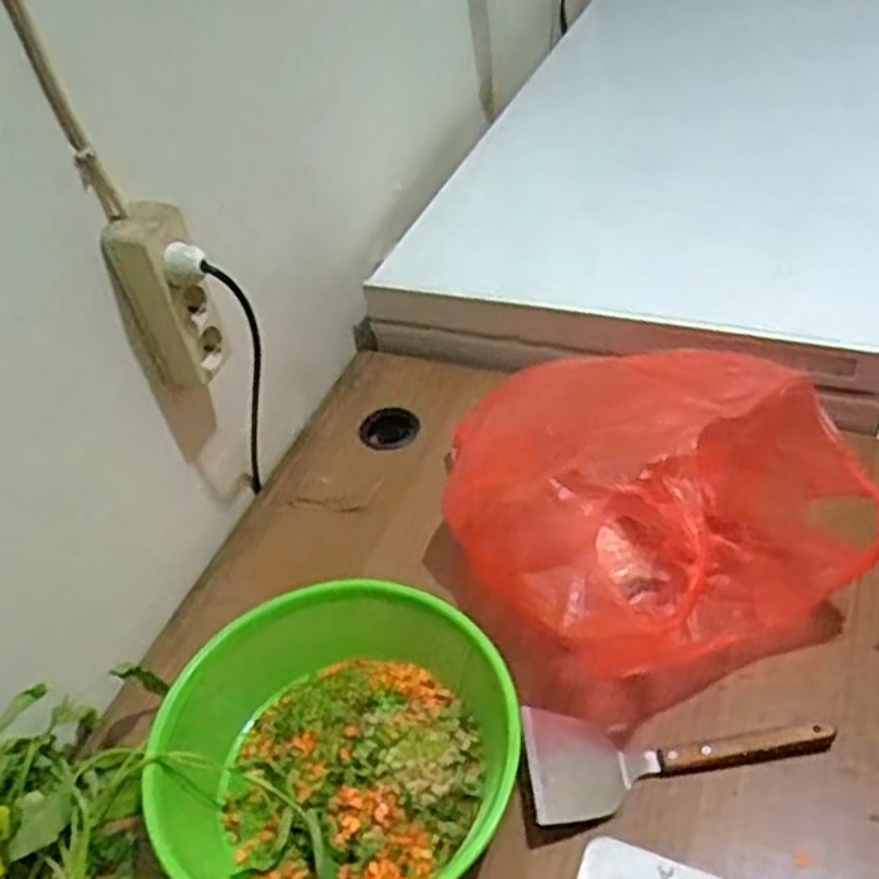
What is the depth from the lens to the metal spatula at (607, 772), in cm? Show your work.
Edge pixels: (522, 728), (832, 745)
Actual span across the line of sight ≈ 23.5 cm
Span in the image = √((832 - 522)² + (745 - 728)²) = 310 px
Focal length ≈ 900 px
Distance from the camera = focal length × actual span / span in the image = 900 × 23.5 / 310 = 68.2 cm
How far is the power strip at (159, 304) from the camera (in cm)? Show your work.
Edge pixels: (132, 202), (195, 385)
Actual span across the line of sight ≈ 16.2 cm
Span in the image = √((195 - 132)² + (385 - 202)²) = 194 px
Distance from the camera = focal length × actual span / span in the image = 900 × 16.2 / 194 = 75.2 cm
